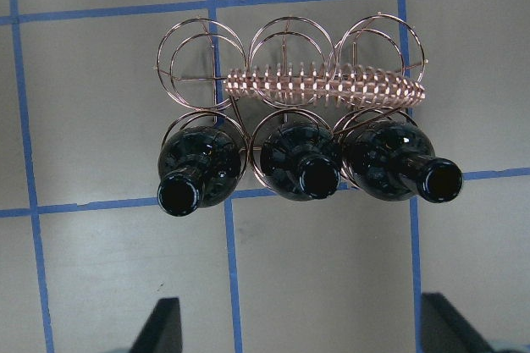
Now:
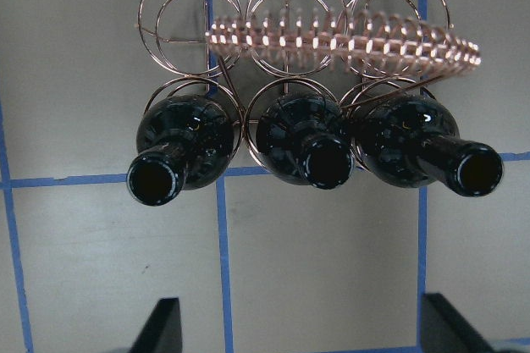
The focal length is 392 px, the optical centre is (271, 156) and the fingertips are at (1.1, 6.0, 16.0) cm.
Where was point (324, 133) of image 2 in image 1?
[317, 154]
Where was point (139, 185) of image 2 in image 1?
[166, 199]
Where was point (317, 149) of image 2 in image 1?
[310, 166]
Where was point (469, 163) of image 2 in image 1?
[434, 175]
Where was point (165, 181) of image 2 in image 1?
[188, 196]
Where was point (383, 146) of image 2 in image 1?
[369, 165]
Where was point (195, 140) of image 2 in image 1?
[209, 163]
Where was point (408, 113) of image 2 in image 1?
[389, 136]
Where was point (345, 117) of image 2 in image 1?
[337, 141]
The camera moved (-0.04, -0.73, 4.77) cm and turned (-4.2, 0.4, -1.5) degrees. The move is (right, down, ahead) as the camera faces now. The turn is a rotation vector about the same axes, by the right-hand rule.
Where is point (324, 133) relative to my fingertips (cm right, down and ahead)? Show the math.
Same point in image 1: (317, 154)
Lens distortion: small
With the camera's turn undone = (317, 154) rotated by (4.2, -0.4, 1.5) degrees = (315, 126)
Shift in x = 315 - 324 = -9 px, too small to triangulate
Depth ≈ 20.9 cm
Right of the camera = (x - centre x) × depth / focal length = (324 - 271) × 20.9 / 392 = 2.8 cm
Down from the camera = (y - centre y) × depth / focal length = (133 - 156) × 20.9 / 392 = -1.2 cm
Offset = (right, down, depth) - fingertips = (2.8, -1.2, 20.9) - (1.1, 6.0, 16.0) = (1.7, -7.2, 4.9) cm
Between the fingers? no
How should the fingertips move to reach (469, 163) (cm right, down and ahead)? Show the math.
Same point in image 1: (434, 175)
Lens distortion: small
With the camera's turn undone = (434, 175) rotated by (4.2, -0.4, 1.5) degrees = (430, 150)
Shift in x = 430 - 469 = -39 px
Pixels from centre = 430 - 271 = 159 px
Depth = (focal length × move right - pixels from centre × move ahead) / shift = (392 × (-0.04) - 159 × 4.77) / (-39) = (-15.68 - 758.43) / (-39) = -774.11 / (-39) = 19.8 cm
Right of the camera = (x - centre x) × depth / focal length = (469 - 271) × 19.8 / 392 = 10.0 cm
Down from the camera = (y - centre y) × depth / focal length = (163 - 156) × 19.8 / 392 = 0.4 cm
Offset = (right, down, depth) - fingertips = (10.0, 0.4, 19.8) - (1.1, 6.0, 16.0) = (8.9, -5.6, 3.8) cm
Between the fingers? no
